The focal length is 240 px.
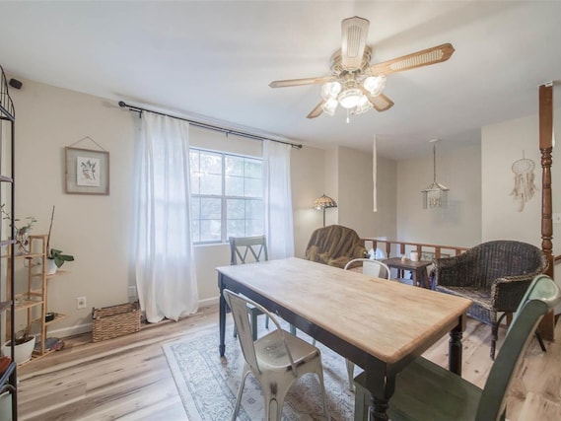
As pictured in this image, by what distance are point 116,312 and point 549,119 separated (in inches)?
179

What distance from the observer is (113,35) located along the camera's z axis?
1581 mm

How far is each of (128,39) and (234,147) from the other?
180 centimetres

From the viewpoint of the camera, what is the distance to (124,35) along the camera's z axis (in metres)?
1.58

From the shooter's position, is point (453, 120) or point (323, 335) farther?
point (453, 120)

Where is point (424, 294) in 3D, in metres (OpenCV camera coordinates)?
(0.84, 0.49, 1.46)

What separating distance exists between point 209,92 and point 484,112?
125 inches

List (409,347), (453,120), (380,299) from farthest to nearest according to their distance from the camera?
1. (453,120)
2. (380,299)
3. (409,347)

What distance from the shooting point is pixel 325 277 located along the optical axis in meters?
1.82

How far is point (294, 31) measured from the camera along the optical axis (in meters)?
1.57

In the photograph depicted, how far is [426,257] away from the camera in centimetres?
424

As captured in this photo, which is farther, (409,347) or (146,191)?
(146,191)

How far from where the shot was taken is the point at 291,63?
191cm

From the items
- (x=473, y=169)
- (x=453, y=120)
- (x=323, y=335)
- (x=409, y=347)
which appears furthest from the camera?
(x=473, y=169)

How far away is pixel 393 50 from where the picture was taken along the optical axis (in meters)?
1.81

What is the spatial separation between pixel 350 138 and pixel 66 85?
143 inches

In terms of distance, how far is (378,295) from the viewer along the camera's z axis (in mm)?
1436

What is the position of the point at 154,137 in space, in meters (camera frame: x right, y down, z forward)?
(-1.42, -0.81, 2.61)

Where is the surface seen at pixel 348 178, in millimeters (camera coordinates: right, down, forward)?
(1251, -588, 4552)

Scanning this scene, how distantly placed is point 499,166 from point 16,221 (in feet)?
17.5

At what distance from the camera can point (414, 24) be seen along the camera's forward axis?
1.56 m

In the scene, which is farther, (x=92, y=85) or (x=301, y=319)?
(x=92, y=85)

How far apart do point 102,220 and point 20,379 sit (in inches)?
53.2
